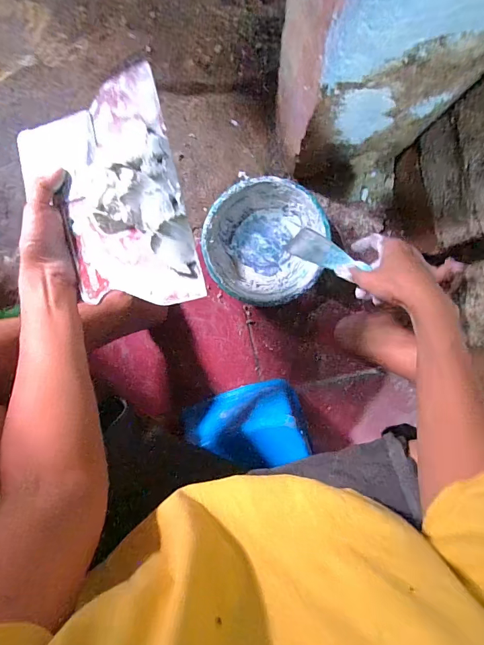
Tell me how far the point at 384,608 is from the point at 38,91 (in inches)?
34.09

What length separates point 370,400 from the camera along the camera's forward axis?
697 millimetres

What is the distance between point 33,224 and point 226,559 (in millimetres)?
353

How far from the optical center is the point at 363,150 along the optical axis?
568 millimetres

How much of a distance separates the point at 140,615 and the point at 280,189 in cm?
55.7

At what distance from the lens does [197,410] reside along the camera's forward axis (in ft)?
2.256

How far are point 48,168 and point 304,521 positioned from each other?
415 millimetres

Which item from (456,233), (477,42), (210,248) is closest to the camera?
(477,42)

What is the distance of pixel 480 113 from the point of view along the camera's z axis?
1.374 ft

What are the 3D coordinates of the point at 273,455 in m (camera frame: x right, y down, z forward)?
(0.043, 0.182, 0.516)

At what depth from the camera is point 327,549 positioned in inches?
10.91

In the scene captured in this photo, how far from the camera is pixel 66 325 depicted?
1.210 feet

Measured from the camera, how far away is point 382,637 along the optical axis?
21.2 cm

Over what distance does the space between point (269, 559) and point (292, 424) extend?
0.817 ft

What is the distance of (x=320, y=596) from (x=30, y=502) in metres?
0.212

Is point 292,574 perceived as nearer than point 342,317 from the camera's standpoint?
Yes

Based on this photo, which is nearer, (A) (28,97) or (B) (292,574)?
(B) (292,574)

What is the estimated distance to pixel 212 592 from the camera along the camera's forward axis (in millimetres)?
242

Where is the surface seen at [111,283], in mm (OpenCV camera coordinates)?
(-138, -41, 399)

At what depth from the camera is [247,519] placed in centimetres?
31.5

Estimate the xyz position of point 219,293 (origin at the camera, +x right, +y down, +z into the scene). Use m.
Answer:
(-0.041, -0.052, 0.683)

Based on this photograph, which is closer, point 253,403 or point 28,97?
point 253,403

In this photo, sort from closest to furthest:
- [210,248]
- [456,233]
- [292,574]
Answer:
[292,574] < [456,233] < [210,248]
